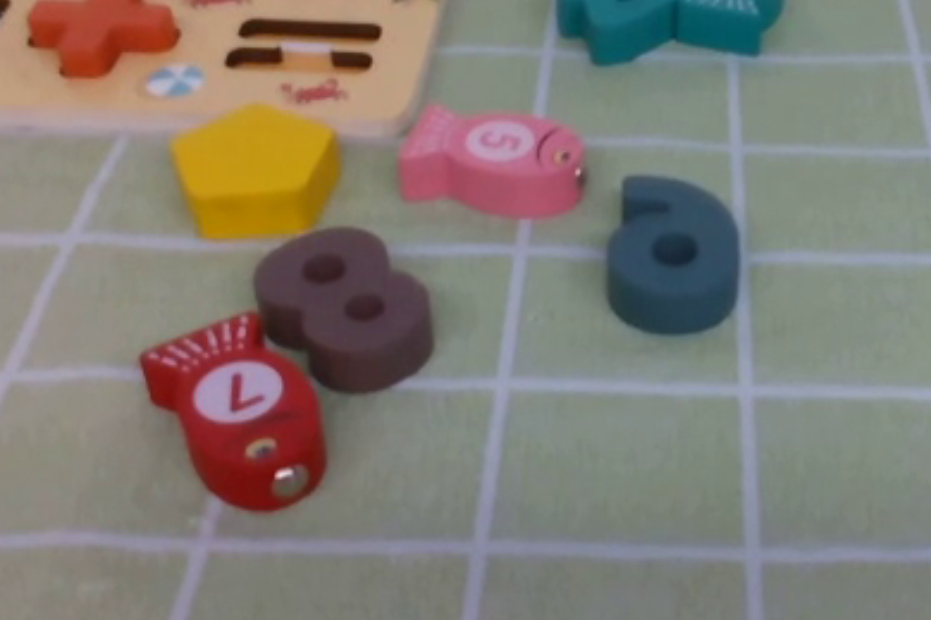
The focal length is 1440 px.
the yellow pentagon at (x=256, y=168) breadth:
4.2 centimetres.
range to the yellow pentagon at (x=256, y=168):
37.6 centimetres.
